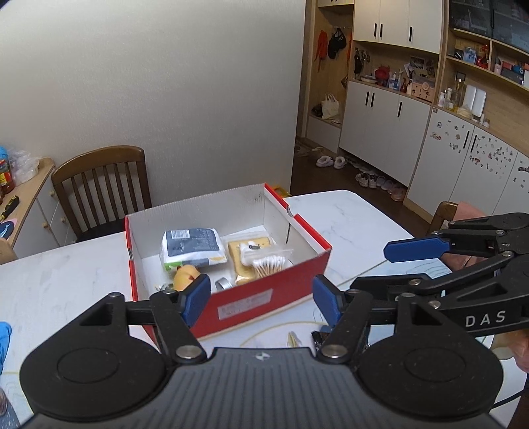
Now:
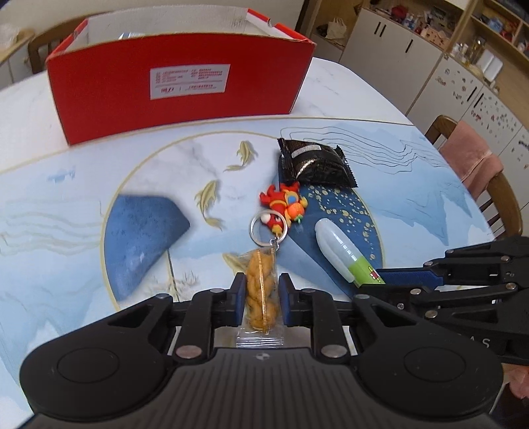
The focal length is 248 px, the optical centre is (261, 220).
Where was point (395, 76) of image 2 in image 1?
[394, 143]
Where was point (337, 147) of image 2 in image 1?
hidden
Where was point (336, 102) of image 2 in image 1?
[351, 255]
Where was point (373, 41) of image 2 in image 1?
[366, 113]
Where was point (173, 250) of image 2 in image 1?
hidden
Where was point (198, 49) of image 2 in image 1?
[250, 289]
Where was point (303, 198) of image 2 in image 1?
hidden
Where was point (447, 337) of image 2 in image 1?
on the gripper
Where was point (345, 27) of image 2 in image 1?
[338, 102]
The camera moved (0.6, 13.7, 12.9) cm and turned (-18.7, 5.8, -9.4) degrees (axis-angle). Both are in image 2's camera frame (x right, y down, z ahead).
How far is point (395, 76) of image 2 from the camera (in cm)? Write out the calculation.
Match in image 1: (394, 143)
Lens distortion: too large to triangulate
Estimated depth: about 165.2 cm
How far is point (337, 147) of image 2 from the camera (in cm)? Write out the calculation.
Match in image 1: hidden, so can't triangulate
Estimated depth: about 25.2 cm
